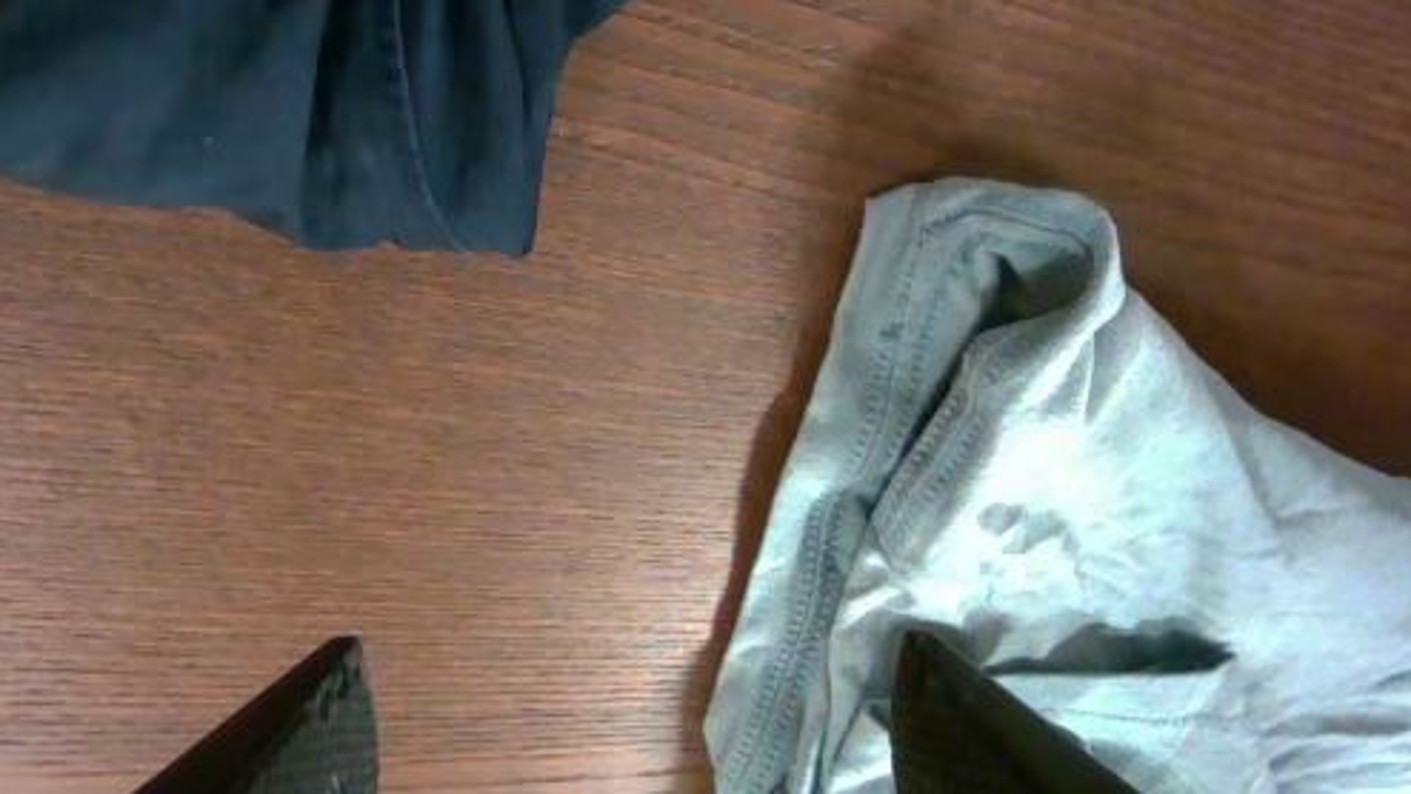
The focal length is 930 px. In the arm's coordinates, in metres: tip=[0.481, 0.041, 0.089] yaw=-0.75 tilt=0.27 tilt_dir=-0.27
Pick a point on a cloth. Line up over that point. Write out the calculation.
Cloth: pixel (1261, 609)
Going straight down, the gripper lands at: (517, 369)
Gap right in the image ≈ 0.172 m
Gap up in the image ≈ -0.064 m
Image right, in the arm's axes = (cos(yaw), sin(yaw)) = (cos(-0.75), sin(-0.75)) = (0.732, -0.682)
Image up, in the arm's axes = (-sin(yaw), cos(yaw)) = (0.682, 0.732)
Move = gap right * image right + gap up * image up = 0.172 * (0.732, -0.682) + (-0.064) * (0.682, 0.732) = (0.082, -0.164) m
Target = tip + move = (0.481, 0.041) + (0.082, -0.164) = (0.563, -0.123) m
Distance to move = sqrt(0.082^2 + (-0.164)^2) = 0.183 m
Lined up before the move (within 0.02 m)? 0.183 >= 0.02, so no
